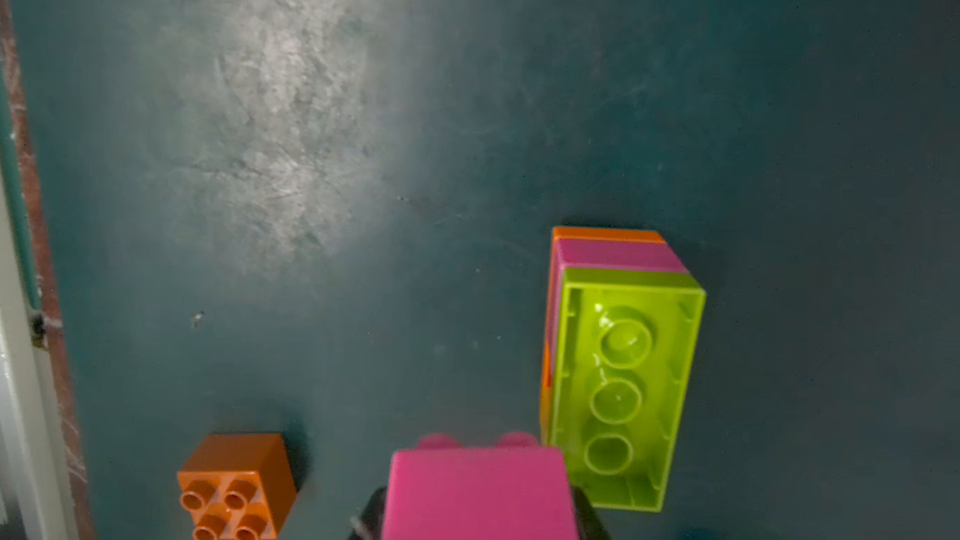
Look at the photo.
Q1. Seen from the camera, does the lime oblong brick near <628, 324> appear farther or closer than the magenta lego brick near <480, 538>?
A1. Farther.

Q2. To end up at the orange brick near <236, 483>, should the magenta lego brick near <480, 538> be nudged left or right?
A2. Left.

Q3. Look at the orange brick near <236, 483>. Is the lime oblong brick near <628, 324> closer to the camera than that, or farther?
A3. Closer.

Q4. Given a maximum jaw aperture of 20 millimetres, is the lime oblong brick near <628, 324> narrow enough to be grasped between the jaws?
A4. No.

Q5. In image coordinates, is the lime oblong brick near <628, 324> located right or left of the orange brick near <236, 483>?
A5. Right.

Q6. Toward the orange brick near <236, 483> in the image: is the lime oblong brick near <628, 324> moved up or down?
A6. Down.

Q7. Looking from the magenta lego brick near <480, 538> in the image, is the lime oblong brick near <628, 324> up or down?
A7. Up.

